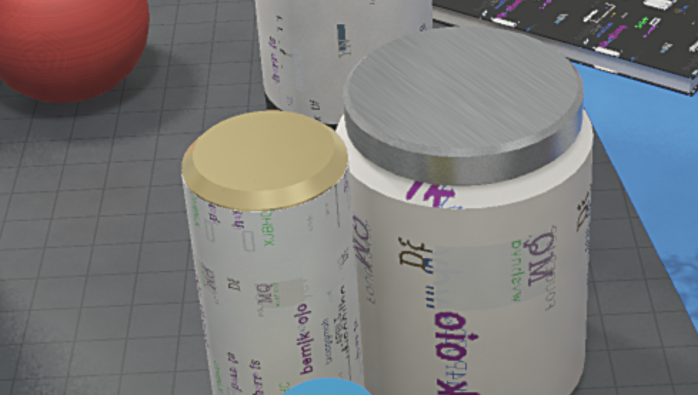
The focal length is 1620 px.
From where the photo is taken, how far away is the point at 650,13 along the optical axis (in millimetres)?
811

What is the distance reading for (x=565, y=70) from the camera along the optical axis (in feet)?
1.81

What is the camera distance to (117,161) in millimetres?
751

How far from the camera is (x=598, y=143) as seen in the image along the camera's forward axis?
2.430 feet

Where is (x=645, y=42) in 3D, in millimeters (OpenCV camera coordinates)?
(144, -76, 789)

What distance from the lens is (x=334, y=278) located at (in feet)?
1.71

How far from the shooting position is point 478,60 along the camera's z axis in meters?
0.56

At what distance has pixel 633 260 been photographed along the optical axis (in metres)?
0.67

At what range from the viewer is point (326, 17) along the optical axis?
2.174ft
